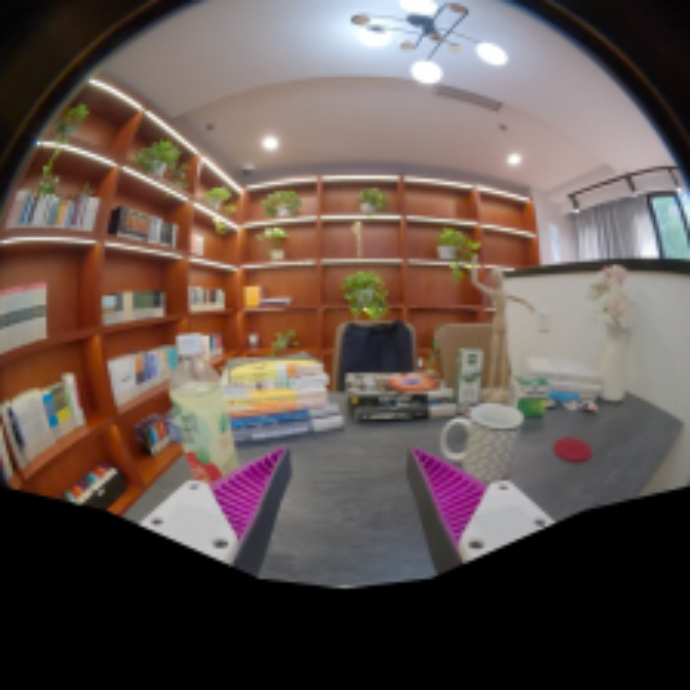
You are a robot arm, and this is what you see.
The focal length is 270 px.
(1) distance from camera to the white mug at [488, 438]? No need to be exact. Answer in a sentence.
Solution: The photo places the white mug at [488, 438] at a depth of 289 mm.
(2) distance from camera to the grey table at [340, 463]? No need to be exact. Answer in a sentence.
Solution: The photo places the grey table at [340, 463] at a depth of 391 mm.
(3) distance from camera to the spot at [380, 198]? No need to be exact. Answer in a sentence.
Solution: The photo places the spot at [380, 198] at a depth of 2233 mm.
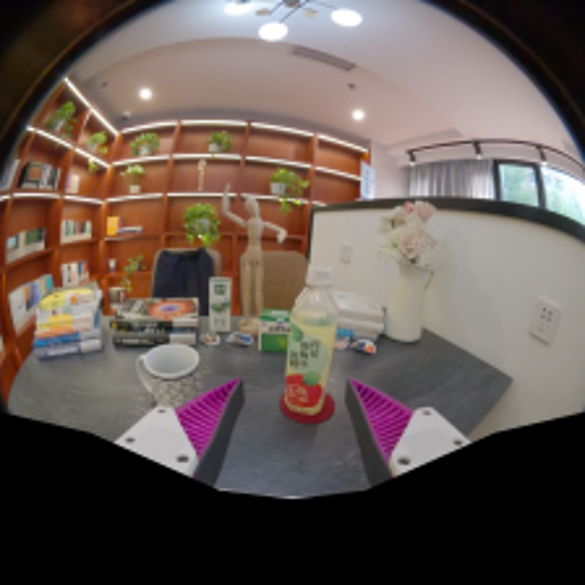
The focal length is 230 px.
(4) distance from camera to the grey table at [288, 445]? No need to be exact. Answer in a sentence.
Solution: The photo places the grey table at [288, 445] at a depth of 242 mm.
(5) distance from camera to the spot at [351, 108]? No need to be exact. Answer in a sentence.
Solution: The photo places the spot at [351, 108] at a depth of 1677 mm.
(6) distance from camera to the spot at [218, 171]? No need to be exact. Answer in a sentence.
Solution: The photo places the spot at [218, 171] at a depth of 2148 mm.
